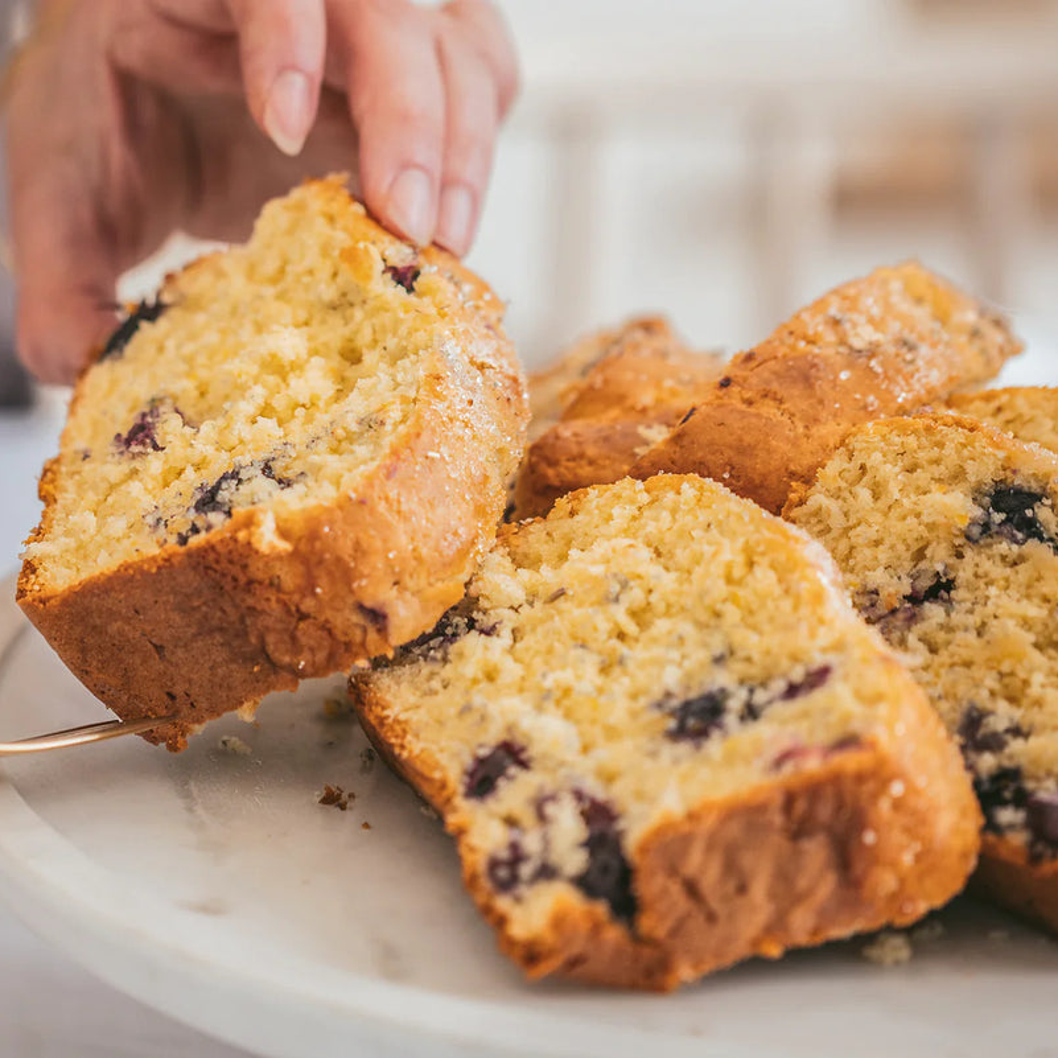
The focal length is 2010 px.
How wide must the gripper open to fit around the slice of blueberry bread at (670, 741)?
The slice of blueberry bread at (670, 741) is approximately 9.5 cm in width.
Find the distance between the slice of blueberry bread at (670, 741) and the camera.
The photo places the slice of blueberry bread at (670, 741) at a depth of 31.7 cm.
